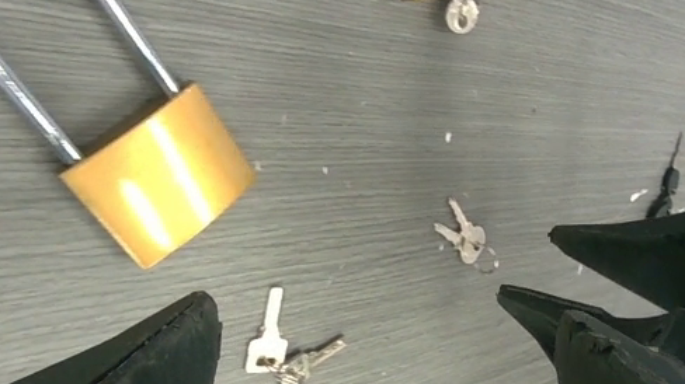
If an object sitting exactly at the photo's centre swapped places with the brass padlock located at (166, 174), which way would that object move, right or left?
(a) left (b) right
a
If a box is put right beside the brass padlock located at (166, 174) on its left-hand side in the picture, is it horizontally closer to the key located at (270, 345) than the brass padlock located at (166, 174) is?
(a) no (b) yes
a
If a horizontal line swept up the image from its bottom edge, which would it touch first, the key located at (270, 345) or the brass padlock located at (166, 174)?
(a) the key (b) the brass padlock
a
